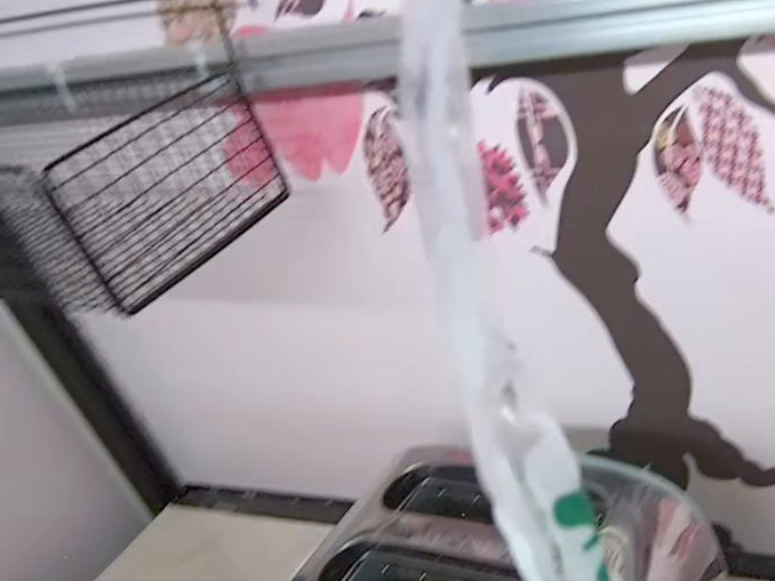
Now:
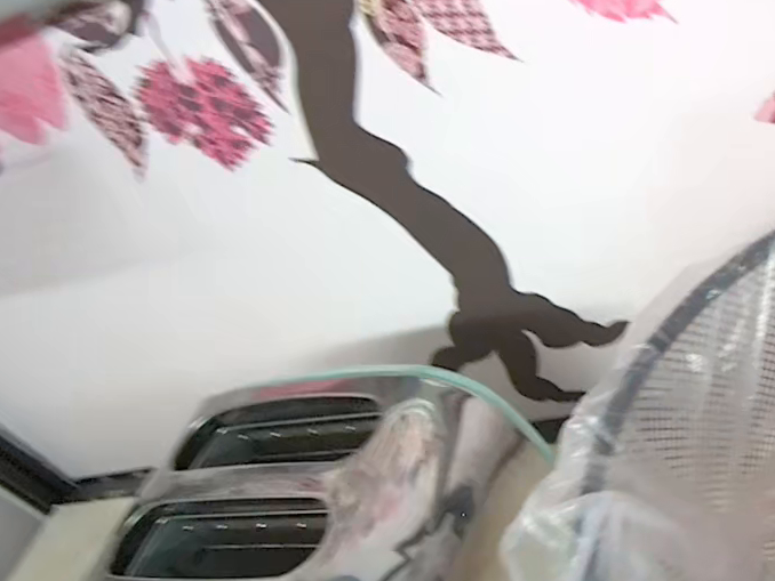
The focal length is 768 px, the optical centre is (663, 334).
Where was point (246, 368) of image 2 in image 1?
[409, 421]
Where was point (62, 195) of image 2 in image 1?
[310, 227]
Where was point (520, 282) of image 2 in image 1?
[696, 408]
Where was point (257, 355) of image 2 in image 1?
[419, 412]
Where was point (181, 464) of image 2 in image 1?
[388, 502]
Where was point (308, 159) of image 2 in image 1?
[546, 250]
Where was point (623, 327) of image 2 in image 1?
out of view
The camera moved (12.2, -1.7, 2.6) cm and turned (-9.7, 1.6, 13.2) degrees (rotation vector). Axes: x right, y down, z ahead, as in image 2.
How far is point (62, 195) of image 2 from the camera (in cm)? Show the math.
Same point in image 1: (310, 227)
Lens distortion: small, but non-square pixels can throw off triangulation
Estimated depth ≈ 57.3 cm
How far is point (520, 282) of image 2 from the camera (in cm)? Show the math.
Same point in image 1: (696, 408)
Lens distortion: small
Without the rotation = (696, 408) rotated by (9.7, -1.6, -13.2) degrees = (676, 272)
Shift in x = 676 - 520 = 156 px
Pixels from centre = 676 - 663 = 13 px
Depth = (focal length · move right - pixels from centre · move ahead) / shift = (768 · 12.2 - 13 · 2.6) / 156 = (9369.6 - 33.8) / 156 = 9335.8 / 156 = 59.8 cm
